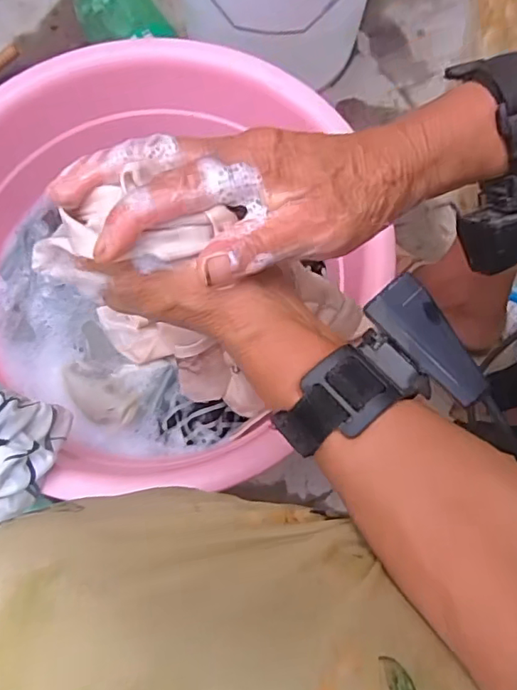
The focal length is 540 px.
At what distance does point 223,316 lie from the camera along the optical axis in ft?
0.855

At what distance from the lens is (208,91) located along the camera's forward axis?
0.614m

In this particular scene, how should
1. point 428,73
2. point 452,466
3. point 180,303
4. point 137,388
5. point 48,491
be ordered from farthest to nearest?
point 428,73, point 137,388, point 48,491, point 180,303, point 452,466

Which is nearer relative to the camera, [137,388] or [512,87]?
[512,87]

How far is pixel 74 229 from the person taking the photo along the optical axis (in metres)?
0.256

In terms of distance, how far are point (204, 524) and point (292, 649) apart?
56mm

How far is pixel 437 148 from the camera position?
0.870 feet

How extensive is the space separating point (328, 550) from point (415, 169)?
0.593 feet

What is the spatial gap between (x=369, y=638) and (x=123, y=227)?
0.191 m

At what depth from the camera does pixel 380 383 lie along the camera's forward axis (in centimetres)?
24.5

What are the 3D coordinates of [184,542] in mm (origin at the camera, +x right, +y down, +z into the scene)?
(-27, 72, 190)

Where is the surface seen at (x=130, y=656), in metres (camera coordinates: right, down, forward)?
(-0.037, 0.090, 0.147)

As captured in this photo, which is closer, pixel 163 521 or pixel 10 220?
pixel 163 521

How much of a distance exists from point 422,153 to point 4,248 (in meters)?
0.529

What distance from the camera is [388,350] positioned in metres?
0.267

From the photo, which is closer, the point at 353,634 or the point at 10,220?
the point at 353,634

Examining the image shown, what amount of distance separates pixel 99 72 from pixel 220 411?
0.389 metres

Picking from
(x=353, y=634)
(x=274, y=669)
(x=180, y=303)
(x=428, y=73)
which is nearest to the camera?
(x=274, y=669)

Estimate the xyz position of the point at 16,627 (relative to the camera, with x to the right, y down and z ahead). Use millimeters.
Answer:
(-68, 80, 142)

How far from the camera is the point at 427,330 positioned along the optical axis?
0.265 metres

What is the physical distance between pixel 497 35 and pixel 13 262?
528mm

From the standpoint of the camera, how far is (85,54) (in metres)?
0.583

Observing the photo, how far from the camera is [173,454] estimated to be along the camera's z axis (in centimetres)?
57.4
